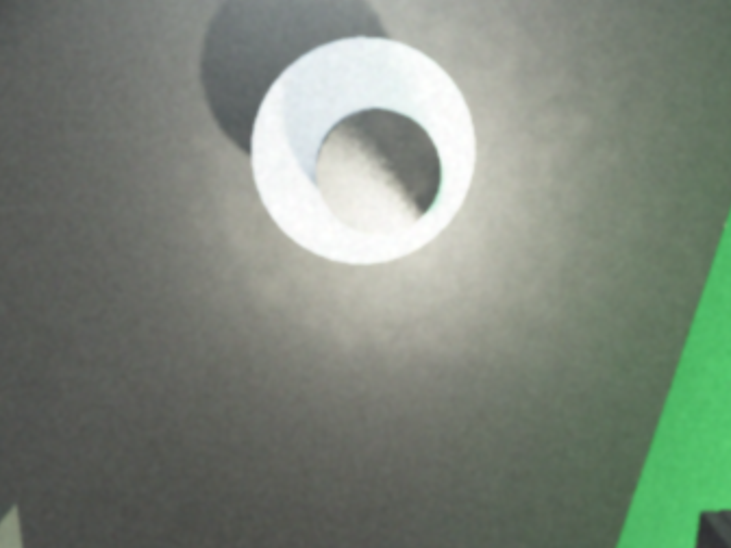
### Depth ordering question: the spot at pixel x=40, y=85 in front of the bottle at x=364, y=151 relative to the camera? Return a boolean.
false

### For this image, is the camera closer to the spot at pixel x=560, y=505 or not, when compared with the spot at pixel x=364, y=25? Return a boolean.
false

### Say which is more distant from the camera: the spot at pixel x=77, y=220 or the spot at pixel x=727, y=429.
spot at pixel x=727, y=429

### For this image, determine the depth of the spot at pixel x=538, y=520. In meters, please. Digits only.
0.369

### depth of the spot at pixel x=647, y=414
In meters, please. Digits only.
0.358

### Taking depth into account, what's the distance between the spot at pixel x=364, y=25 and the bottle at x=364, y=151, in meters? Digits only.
0.151

